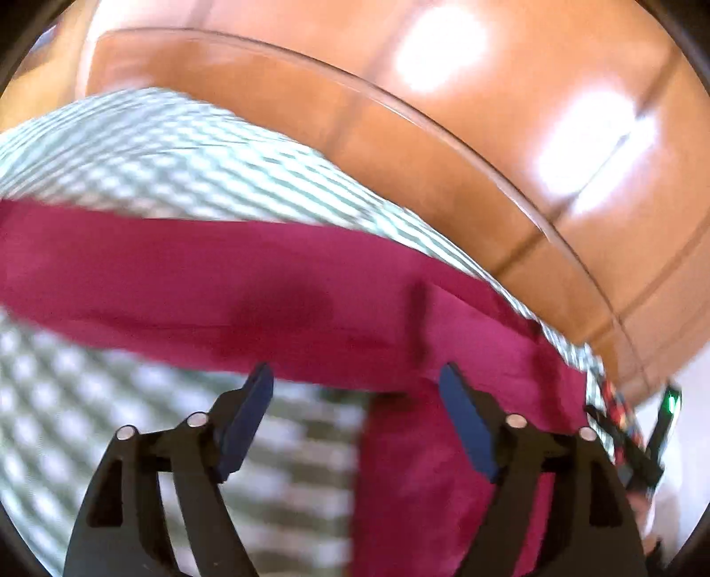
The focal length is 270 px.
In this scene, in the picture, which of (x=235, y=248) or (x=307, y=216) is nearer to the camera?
(x=235, y=248)

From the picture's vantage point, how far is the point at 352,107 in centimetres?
35.1

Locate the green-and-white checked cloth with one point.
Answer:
(147, 150)

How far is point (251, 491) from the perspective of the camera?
4.08 inches

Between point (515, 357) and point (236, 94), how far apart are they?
22.73 inches

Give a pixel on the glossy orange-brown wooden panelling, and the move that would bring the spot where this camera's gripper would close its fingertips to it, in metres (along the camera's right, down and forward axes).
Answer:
(444,132), offset (0.138, -0.284, 0.220)

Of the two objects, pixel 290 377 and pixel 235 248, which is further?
pixel 235 248

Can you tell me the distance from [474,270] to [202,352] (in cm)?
37.0

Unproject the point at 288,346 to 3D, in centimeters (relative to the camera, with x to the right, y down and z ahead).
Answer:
(-4.2, 3.3, 17.1)

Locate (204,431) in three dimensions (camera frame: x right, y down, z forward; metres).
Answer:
(-0.044, 0.040, 0.064)

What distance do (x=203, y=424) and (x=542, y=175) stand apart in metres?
0.51

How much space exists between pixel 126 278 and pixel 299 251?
0.14 metres

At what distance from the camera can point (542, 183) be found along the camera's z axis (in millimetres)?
353

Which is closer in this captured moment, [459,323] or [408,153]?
[459,323]

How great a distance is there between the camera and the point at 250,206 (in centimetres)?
23.9

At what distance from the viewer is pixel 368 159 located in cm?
40.4

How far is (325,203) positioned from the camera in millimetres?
300

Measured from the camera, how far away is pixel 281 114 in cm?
37.0

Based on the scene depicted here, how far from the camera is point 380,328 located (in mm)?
217
